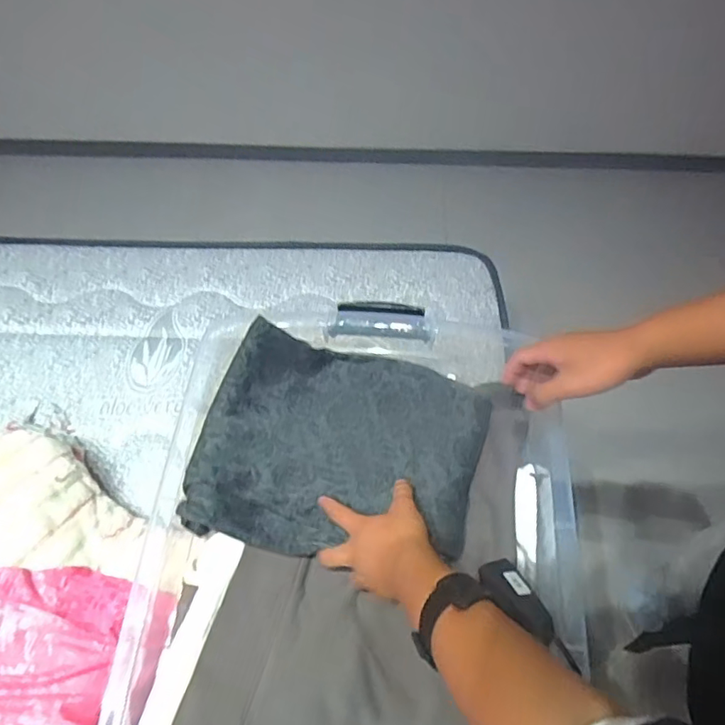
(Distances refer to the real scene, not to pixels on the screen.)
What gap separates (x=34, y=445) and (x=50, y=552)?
0.16 metres

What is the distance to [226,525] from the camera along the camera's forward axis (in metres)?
0.56

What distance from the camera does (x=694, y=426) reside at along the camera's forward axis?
4.440 ft

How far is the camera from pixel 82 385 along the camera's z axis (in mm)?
966

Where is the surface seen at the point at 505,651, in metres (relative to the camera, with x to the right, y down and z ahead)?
(0.093, 0.188, 0.350)

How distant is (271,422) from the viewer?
648mm

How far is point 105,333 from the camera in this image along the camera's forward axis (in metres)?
1.02

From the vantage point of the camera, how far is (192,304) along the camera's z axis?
3.462ft

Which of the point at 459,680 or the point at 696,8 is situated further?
the point at 696,8

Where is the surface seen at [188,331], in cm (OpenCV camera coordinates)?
(-32.2, -5.6, 102.4)

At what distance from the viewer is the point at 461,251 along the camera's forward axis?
1.11 meters

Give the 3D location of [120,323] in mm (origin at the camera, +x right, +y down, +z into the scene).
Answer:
(-449, -72, 1030)

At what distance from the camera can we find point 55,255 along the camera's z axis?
1128 mm

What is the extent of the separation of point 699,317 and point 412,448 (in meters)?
0.32

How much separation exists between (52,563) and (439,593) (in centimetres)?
55.8

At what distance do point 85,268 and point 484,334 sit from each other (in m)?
0.80

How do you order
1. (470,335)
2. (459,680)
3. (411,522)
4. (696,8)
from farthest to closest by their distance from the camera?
(470,335), (696,8), (411,522), (459,680)

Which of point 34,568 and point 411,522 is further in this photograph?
point 34,568

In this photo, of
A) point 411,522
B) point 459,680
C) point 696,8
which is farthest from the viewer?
point 696,8

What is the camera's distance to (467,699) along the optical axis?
334 millimetres

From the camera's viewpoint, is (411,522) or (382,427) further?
(382,427)

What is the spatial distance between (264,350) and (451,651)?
39.5 cm

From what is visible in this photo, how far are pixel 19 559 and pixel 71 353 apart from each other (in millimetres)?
412
